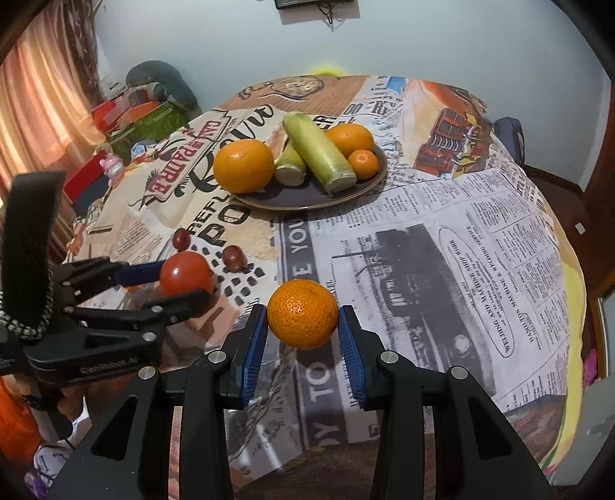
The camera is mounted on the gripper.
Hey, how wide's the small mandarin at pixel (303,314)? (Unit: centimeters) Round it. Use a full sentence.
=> The real-world width of the small mandarin at pixel (303,314) is close to 4 cm.
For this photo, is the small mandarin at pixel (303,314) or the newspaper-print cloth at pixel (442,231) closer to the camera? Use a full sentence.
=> In this photo, of the small mandarin at pixel (303,314) and the newspaper-print cloth at pixel (442,231), the one closer to the camera is the small mandarin.
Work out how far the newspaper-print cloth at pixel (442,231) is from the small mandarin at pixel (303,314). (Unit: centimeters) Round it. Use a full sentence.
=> The direct distance between the newspaper-print cloth at pixel (442,231) and the small mandarin at pixel (303,314) works out to 17 cm.
